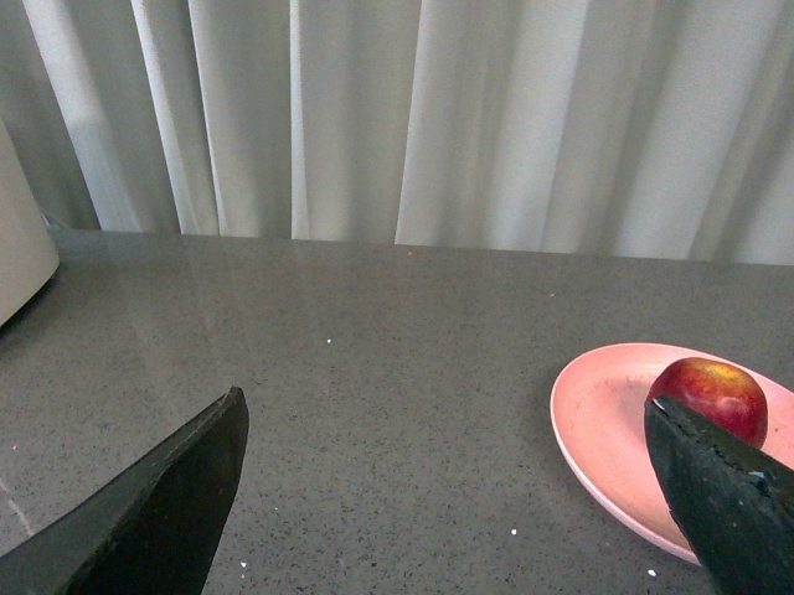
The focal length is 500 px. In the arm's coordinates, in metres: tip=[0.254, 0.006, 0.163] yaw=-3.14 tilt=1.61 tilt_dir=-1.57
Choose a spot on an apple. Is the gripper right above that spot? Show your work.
Apple: at (712, 393)
Going straight down, the gripper lands: below the picture
Gap right in the picture ≈ 0.225 m
Gap up in the picture ≈ 0.204 m
Picture right, in the arm's axes = (cos(yaw), sin(yaw)) = (cos(-3.14), sin(-3.14)) = (-1.000, -0.002)
Picture up, in the arm's axes = (-sin(yaw), cos(yaw)) = (0.002, -1.000)
Move = gap right × picture right + gap up × picture up = 0.225 × (-1.000, -0.002) + 0.204 × (0.002, -1.000) = (-0.225, -0.204) m
New position = tip + move = (0.254, 0.006) + (-0.225, -0.204) = (0.029, -0.198) m
Distance to move = √((-0.225)² + (-0.204)²) = 0.304 m
Lined up (within 0.02 m)? 0.304 ≥ 0.02, so no
